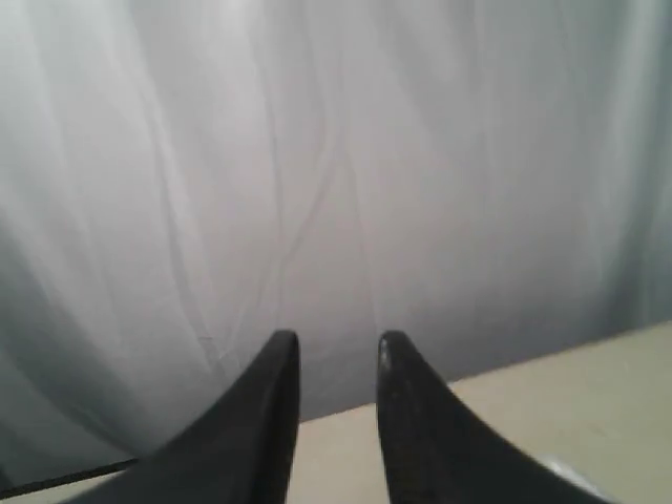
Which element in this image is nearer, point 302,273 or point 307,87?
point 307,87

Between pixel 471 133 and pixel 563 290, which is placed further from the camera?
pixel 563 290

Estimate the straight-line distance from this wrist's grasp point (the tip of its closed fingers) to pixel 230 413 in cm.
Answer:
4.3

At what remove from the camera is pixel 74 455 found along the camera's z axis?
2.765ft

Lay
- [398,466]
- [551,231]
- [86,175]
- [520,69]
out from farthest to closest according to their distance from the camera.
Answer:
[551,231] → [520,69] → [86,175] → [398,466]

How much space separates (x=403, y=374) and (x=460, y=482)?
0.031 m

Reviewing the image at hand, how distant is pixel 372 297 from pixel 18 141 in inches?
21.98

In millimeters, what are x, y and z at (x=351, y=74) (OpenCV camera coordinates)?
(25, -224, 750)

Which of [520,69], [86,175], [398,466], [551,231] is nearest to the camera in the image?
[398,466]

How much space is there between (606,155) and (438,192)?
0.320 metres

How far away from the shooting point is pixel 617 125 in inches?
35.40

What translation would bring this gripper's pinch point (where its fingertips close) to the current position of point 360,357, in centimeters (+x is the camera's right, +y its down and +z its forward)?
(4.4, 19.3, 78.2)

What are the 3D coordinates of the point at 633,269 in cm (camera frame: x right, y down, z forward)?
(57.0, 7.7, 99.4)

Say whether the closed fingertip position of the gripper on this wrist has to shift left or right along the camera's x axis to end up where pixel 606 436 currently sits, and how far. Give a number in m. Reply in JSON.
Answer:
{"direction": "right", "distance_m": 0.330}

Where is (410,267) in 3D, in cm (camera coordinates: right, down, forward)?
(12.8, 6.5, 87.3)

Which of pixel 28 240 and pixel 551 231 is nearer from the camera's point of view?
pixel 28 240

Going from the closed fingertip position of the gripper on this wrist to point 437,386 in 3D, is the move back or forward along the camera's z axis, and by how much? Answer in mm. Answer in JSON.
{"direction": "back", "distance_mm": 29}

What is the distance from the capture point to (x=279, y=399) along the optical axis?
0.303 feet

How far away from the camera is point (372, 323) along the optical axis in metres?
0.889

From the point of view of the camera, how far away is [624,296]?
100.1 cm

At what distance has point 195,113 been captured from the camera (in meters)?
0.707

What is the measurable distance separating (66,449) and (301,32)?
744mm

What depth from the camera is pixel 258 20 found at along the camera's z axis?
686mm

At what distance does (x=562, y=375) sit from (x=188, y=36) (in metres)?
0.714

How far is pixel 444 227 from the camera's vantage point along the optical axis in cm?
86.8

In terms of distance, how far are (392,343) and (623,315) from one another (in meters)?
1.063

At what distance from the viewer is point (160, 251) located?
0.764 meters
